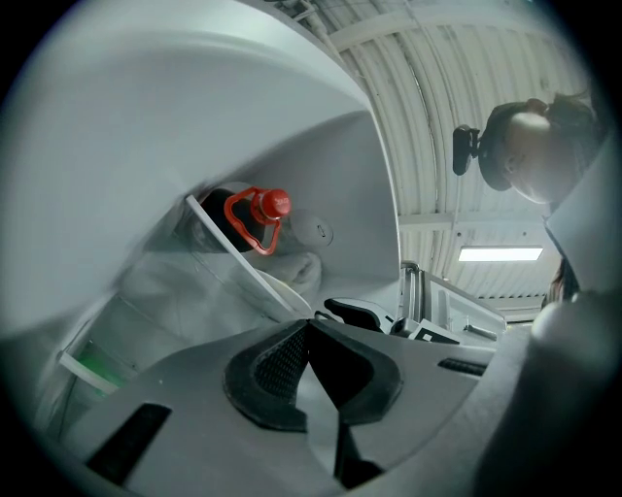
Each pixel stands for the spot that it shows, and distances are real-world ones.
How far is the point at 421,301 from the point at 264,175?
492 mm

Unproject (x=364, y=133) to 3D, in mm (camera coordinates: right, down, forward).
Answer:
(86, -180, 186)

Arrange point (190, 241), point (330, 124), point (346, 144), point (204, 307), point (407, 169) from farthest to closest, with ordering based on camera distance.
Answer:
point (407, 169) → point (204, 307) → point (190, 241) → point (346, 144) → point (330, 124)

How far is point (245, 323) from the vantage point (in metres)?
0.439

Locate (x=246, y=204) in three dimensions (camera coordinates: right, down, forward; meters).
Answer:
(-0.071, -0.051, 0.156)

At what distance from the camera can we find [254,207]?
14.7cm

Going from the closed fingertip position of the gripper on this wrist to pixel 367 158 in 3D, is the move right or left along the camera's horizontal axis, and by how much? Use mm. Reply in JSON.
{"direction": "right", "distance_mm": 89}

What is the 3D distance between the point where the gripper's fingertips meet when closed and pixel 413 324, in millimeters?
141

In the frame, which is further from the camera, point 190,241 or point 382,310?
point 190,241

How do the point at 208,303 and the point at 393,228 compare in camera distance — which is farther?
the point at 208,303

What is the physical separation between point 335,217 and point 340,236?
0.175 ft

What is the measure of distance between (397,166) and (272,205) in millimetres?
1690

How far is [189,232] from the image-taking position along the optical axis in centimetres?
22.8

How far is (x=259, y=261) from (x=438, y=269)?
272.9cm

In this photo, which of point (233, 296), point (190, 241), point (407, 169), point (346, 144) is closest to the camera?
point (346, 144)

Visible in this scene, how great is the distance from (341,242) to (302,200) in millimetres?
141

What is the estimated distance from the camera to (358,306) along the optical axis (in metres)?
0.216

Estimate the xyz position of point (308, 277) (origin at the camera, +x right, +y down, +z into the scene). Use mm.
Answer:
(-2, 80, 409)

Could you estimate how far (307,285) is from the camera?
409 millimetres

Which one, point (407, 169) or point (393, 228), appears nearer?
point (393, 228)

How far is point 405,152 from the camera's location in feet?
3.758

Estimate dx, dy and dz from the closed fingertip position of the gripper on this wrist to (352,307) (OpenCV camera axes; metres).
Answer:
(0.059, 0.038, 0.106)

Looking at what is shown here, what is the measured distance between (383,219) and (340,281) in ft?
0.802

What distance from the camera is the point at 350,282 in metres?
0.438

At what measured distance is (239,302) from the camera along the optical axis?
431mm

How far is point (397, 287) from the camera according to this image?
36.5 centimetres

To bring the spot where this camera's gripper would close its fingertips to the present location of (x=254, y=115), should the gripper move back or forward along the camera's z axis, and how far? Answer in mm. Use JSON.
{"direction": "back", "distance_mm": 37}
